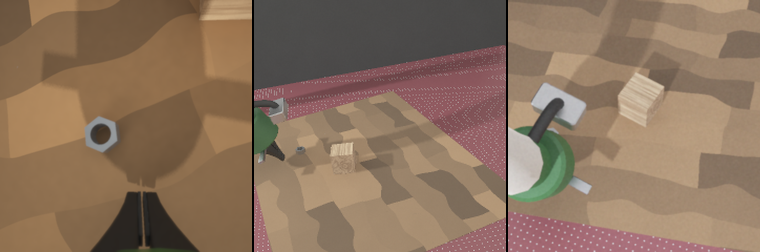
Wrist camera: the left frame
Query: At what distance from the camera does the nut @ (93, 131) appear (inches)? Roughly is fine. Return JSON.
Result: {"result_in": 4}
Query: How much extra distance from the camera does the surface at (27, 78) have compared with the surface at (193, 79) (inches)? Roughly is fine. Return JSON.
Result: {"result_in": 1}
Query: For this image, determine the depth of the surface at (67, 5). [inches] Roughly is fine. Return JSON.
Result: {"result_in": 6}
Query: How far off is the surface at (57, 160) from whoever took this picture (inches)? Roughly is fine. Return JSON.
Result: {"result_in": 5}
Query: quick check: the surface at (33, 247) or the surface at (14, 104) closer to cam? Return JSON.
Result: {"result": "surface at (33, 247)"}
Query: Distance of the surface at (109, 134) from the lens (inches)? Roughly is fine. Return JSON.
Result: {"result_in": 5}
